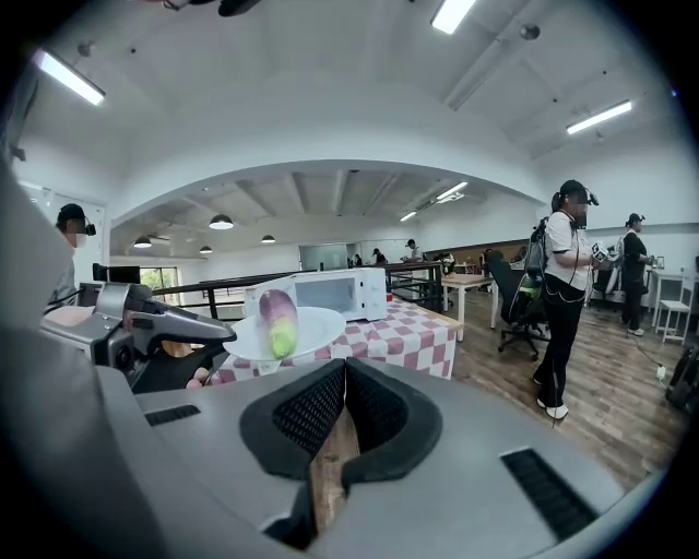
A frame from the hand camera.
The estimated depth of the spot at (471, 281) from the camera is 5.6 ft.
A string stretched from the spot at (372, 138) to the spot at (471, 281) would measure 6.8 ft.
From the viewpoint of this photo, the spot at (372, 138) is 5.3 ft away.
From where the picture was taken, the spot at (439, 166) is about 5.8 ft away.
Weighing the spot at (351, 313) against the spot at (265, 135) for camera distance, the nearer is the spot at (351, 313).
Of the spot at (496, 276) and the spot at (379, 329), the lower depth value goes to the spot at (379, 329).
